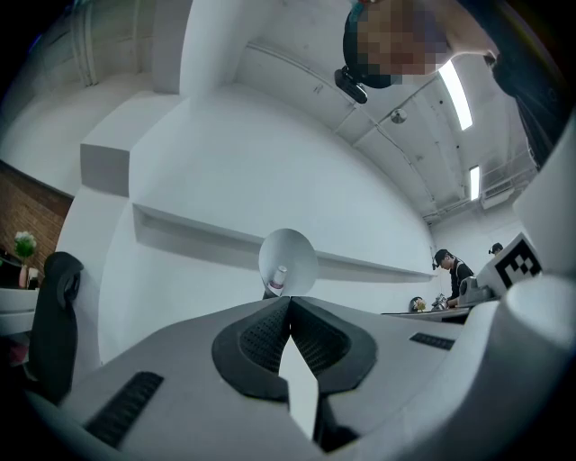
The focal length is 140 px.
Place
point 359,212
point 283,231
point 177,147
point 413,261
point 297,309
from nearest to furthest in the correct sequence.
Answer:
point 297,309, point 283,231, point 177,147, point 359,212, point 413,261

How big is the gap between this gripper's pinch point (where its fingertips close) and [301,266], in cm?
22.7

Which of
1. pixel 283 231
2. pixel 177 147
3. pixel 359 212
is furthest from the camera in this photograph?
pixel 359 212

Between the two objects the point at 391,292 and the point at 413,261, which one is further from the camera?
the point at 413,261

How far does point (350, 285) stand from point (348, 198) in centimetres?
74.5

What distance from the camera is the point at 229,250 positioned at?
707 mm

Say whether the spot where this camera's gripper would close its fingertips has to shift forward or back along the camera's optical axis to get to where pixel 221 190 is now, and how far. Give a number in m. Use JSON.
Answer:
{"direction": "forward", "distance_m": 0.513}

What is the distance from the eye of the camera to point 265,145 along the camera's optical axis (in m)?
0.861

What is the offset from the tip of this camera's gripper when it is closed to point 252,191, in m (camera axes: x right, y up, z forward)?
(-0.203, 0.263, 0.591)

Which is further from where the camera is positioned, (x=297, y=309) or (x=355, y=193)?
(x=355, y=193)

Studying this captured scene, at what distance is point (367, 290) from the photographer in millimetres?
1102

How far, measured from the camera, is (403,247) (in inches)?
57.44

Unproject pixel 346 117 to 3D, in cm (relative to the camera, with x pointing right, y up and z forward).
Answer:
(68.6, 133.2, 125.6)

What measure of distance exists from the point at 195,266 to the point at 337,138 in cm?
197.1

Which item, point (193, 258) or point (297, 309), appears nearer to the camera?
point (297, 309)

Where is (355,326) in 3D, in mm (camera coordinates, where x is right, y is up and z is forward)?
(37, -52, 61)

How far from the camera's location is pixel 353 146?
1604mm

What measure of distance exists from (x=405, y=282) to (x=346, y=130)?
7.394 ft

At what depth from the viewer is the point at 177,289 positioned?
523 mm

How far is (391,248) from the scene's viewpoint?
4.168 ft

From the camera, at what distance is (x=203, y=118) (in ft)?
2.266

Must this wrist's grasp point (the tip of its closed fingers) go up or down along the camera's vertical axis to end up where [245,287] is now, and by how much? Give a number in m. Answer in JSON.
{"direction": "down", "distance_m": 0.256}

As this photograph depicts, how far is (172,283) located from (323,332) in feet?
2.508

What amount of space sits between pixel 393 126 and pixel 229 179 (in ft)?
6.806

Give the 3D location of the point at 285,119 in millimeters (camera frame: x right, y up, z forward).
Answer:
(-29, 1076, 1100)

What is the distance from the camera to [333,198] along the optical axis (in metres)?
1.008

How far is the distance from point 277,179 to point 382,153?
188.8cm
